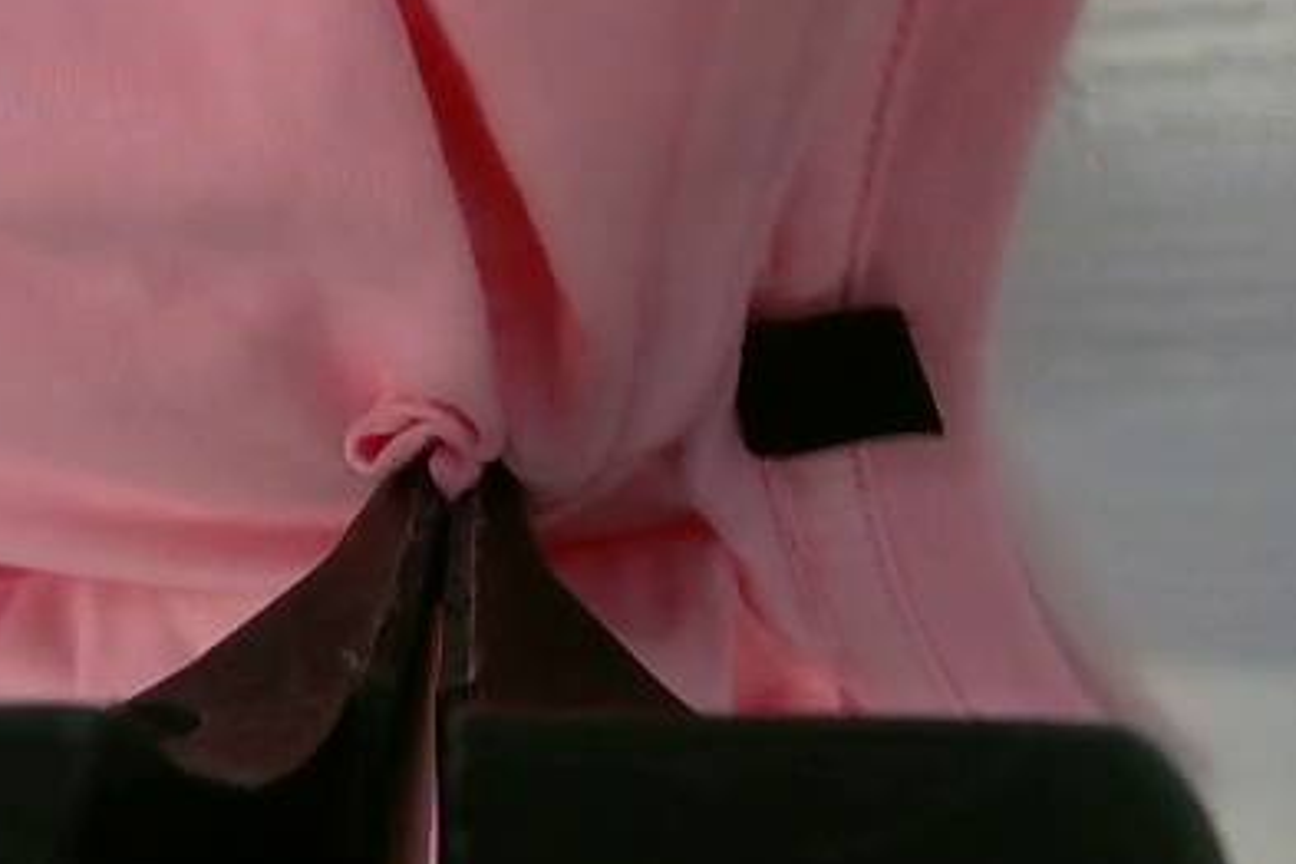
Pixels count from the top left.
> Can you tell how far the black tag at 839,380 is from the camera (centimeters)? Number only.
13.0
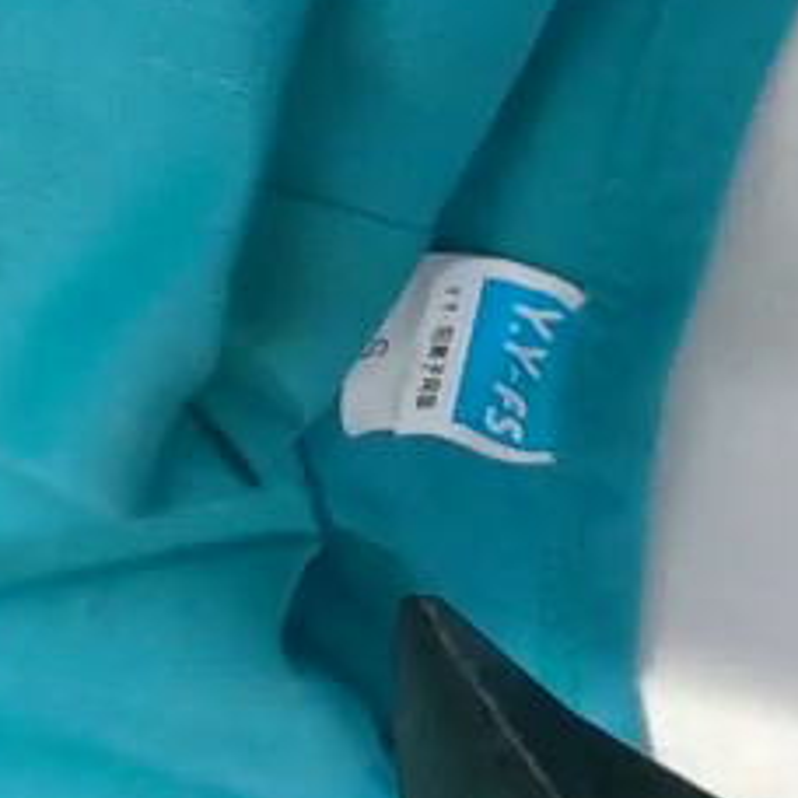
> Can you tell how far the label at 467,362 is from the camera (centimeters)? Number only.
16.8
